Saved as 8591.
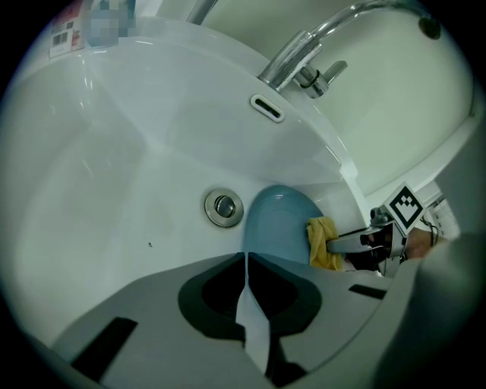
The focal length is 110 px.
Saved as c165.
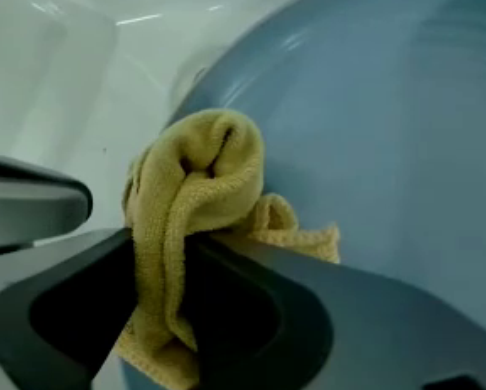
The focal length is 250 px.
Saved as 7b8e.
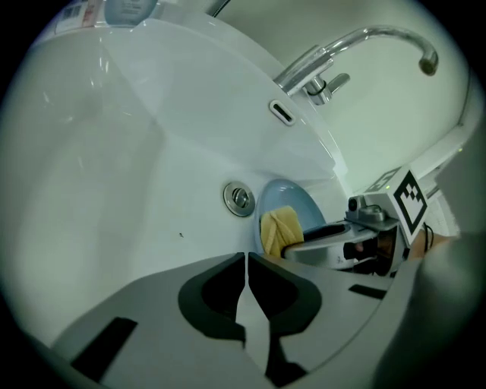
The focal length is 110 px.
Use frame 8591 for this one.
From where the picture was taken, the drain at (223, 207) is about 164 mm away.
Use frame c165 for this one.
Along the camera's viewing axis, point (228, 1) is 135 mm out.
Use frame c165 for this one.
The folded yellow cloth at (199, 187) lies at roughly 97 mm from the camera.
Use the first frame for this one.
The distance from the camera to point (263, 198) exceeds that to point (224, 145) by 51 mm.
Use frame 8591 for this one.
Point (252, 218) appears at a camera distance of 186 mm.
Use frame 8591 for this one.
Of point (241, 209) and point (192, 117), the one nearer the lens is point (192, 117).
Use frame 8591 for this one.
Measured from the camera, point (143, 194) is 108 mm away.
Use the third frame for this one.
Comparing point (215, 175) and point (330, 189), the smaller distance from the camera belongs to point (215, 175).
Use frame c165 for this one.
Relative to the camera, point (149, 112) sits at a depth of 175 mm.
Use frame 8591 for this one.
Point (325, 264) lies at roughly 172 mm from the camera.
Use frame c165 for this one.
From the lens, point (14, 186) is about 92 mm away.
